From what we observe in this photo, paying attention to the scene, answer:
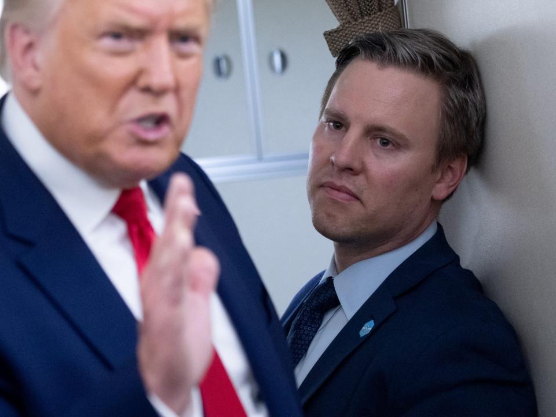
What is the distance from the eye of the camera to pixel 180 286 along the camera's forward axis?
0.59 metres

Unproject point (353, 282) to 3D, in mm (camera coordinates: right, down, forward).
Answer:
(162, 159, 1629)

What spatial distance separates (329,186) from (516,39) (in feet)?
1.62

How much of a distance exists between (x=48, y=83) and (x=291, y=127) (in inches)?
137

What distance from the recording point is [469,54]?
167cm

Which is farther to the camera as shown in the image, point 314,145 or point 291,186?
point 291,186

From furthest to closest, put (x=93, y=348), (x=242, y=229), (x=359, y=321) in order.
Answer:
(x=242, y=229) → (x=359, y=321) → (x=93, y=348)

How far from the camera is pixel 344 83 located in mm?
1702

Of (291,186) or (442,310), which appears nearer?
(442,310)

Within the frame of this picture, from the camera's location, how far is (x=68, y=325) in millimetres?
707

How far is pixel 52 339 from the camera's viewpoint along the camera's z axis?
0.69m

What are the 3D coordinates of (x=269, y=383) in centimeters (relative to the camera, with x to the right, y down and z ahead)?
(-1, 20, 86)

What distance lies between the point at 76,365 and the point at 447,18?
4.63ft

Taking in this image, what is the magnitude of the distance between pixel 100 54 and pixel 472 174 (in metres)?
1.21

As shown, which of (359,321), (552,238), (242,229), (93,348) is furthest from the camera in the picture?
(242,229)

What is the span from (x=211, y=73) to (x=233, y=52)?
0.16 metres

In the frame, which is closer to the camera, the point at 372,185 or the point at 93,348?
the point at 93,348

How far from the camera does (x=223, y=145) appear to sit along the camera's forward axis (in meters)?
4.13

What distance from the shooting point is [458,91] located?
163cm

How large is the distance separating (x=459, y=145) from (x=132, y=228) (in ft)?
3.34

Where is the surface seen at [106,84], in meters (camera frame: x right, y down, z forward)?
(-0.15, -0.11, 0.66)

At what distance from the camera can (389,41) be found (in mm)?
1679

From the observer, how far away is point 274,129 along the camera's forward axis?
4.12 m
